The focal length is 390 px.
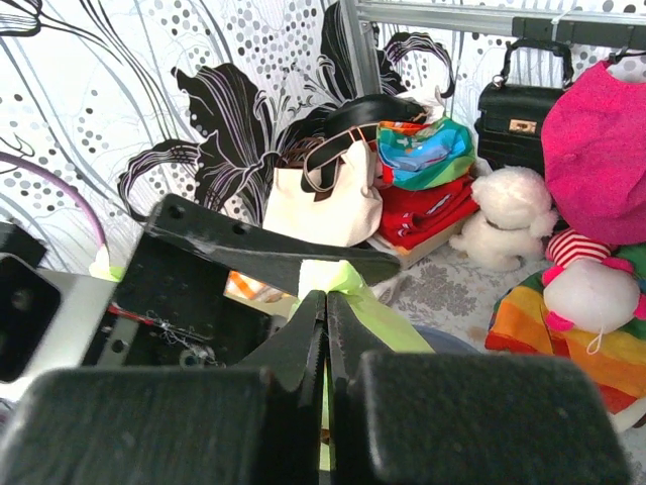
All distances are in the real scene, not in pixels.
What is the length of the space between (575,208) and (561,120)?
0.424 feet

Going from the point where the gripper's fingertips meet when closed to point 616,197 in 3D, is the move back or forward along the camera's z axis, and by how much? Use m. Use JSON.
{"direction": "forward", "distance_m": 0.334}

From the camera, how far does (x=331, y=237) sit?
80.0cm

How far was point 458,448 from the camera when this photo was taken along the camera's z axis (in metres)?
0.03

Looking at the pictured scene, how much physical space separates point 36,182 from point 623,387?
930mm

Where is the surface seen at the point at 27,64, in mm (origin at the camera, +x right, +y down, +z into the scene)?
(-425, -263, 555)

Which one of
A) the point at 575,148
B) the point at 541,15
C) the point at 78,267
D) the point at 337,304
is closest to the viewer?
the point at 337,304

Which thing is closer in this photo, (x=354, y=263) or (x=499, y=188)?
(x=354, y=263)

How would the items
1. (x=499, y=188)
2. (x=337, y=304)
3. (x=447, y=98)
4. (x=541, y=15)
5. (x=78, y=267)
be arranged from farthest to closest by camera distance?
(x=447, y=98) → (x=78, y=267) → (x=499, y=188) → (x=541, y=15) → (x=337, y=304)

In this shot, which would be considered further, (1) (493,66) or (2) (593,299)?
(1) (493,66)

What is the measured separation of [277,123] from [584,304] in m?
0.68

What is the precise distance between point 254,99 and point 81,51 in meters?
0.32

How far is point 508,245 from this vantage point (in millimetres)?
719

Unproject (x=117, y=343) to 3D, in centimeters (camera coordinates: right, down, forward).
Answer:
(-10.1, 4.6, 19.0)

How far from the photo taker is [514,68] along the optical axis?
2.102 ft

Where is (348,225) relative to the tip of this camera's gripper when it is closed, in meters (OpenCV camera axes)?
(0.047, -0.061, 0.614)

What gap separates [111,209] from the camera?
72.8 cm

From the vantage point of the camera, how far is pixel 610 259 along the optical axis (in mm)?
617

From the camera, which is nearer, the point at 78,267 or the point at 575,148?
the point at 575,148

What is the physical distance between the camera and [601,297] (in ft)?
1.87

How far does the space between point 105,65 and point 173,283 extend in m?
0.58

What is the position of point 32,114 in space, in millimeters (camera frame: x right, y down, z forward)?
(-440, -201, 584)

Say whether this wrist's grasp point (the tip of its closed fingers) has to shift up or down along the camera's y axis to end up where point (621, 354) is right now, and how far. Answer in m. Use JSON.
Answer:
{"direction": "down", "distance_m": 0.137}

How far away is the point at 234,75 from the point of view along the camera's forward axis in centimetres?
75.4

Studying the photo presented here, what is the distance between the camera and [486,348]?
659mm

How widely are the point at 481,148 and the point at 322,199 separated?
1.093 ft

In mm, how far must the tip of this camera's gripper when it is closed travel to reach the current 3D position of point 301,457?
90
